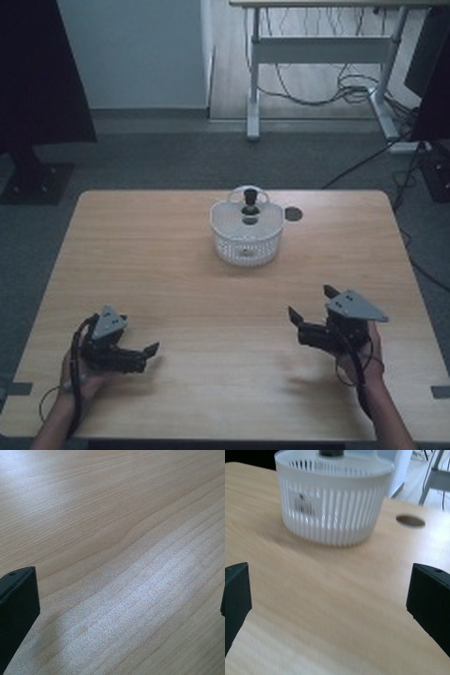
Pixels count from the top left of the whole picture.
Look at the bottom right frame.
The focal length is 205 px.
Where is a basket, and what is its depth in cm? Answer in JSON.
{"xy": [333, 494], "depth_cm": 24.2}
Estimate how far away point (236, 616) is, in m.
0.083
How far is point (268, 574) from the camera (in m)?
0.245
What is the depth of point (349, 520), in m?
0.264
